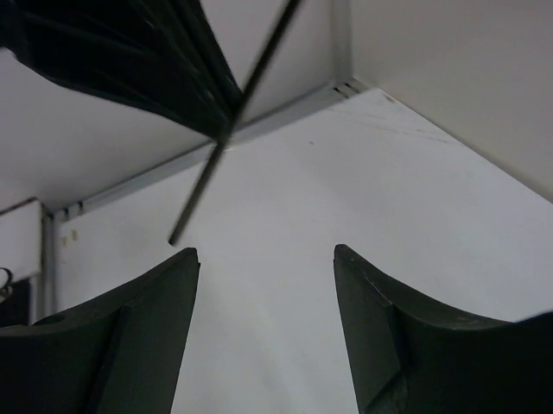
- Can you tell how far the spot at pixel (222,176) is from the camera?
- 63.2 centimetres
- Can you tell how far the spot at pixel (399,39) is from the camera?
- 60.4 centimetres
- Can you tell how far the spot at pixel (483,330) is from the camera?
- 4.1 centimetres
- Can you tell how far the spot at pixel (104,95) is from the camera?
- 13.8 centimetres
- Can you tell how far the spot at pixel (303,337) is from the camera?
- 41.4 centimetres
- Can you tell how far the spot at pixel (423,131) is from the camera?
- 61.5 centimetres
